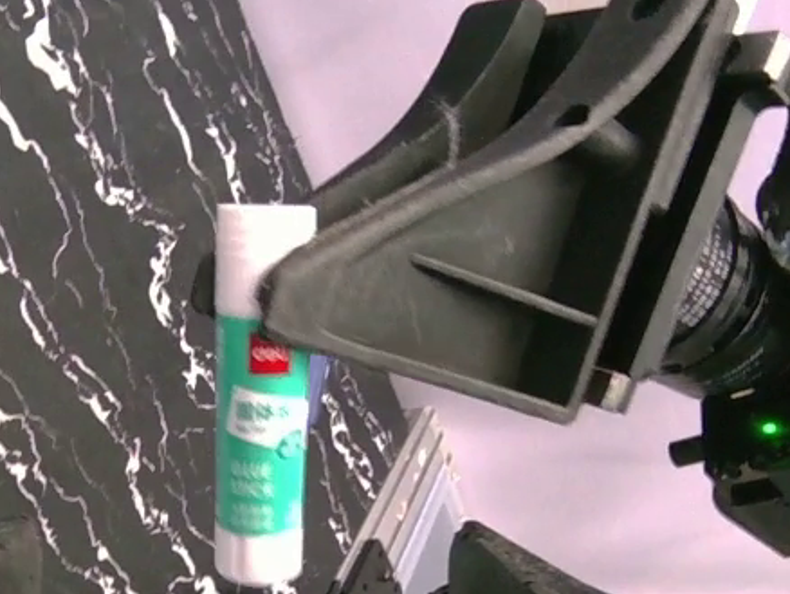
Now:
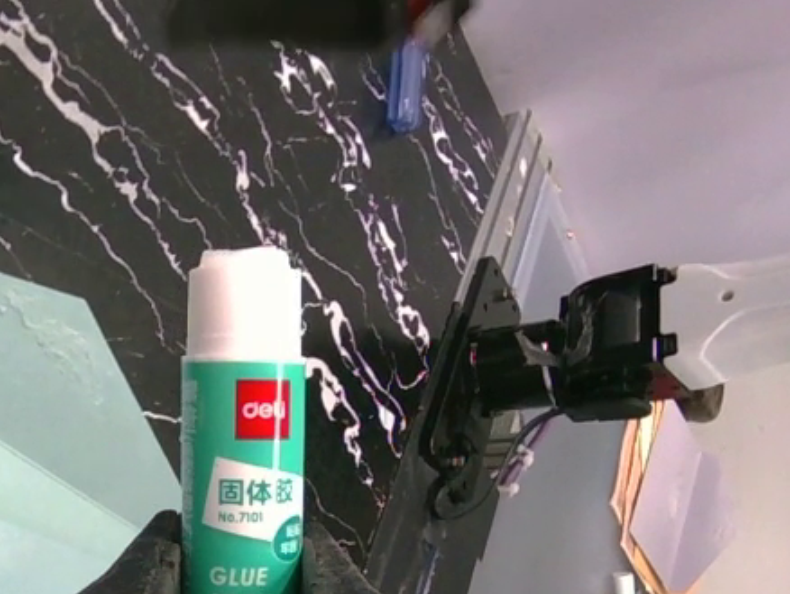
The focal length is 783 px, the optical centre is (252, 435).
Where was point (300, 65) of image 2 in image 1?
[208, 367]
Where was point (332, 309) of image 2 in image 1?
[204, 584]
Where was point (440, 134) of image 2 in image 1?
[340, 427]
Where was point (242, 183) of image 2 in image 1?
[132, 467]
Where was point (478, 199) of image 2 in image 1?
[372, 486]
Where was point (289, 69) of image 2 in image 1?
[197, 370]
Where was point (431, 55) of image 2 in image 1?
[339, 359]
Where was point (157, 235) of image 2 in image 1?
[38, 512]
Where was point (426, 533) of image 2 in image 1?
out of view
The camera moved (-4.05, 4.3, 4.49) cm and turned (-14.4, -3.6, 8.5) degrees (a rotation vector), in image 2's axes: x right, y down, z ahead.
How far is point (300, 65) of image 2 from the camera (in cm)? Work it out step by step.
In image 1: (208, 367)
Lens distortion: small
Without the rotation = (208, 367) rotated by (14.4, 3.6, -8.5) degrees = (231, 165)
Disparity in y = 165 − 65 = 100 px
Pixels from centre = 165 − 435 = -270 px
Depth = (focal length × move down − pixels from centre × move ahead) / disparity = (783 × 4.3 − (-270) × 4.49) / 100 = (3366.9 − (-1212.3)) / 100 = 4579.2 / 100 = 45.8 cm
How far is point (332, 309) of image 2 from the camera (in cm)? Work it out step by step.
In image 1: (204, 584)
Lens distortion: small
Without the rotation = (204, 584) rotated by (14.4, 3.6, -8.5) degrees = (261, 388)
Disparity in y = 388 − 309 = 79 px
Pixels from centre = 388 − 435 = -47 px
Depth = (focal length × move down − pixels from centre × move ahead) / disparity = (783 × 4.3 − (-47) × 4.49) / 79 = (3366.9 − (-211.03)) / 79 = 3577.93 / 79 = 45.3 cm
